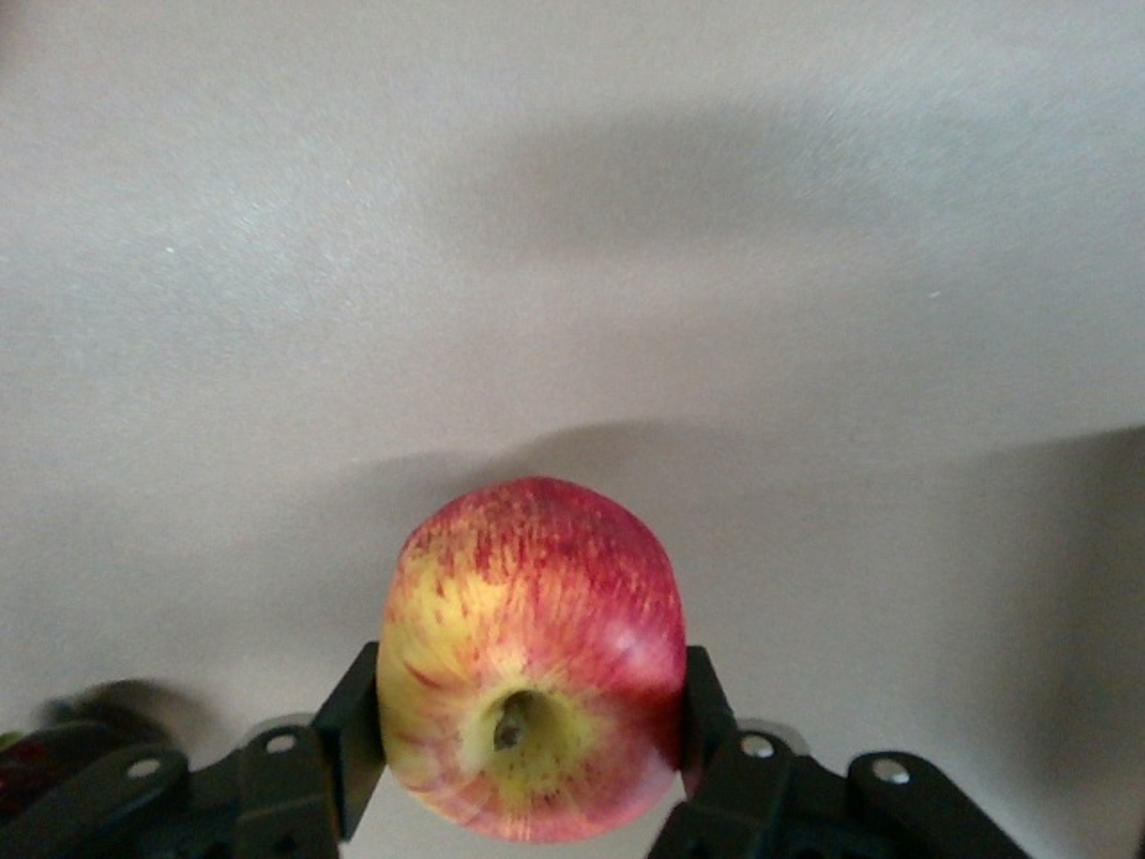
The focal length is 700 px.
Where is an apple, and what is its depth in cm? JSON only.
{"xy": [530, 652], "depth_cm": 12.7}
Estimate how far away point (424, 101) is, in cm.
17.5
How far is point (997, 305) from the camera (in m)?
0.199
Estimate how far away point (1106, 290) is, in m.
0.200
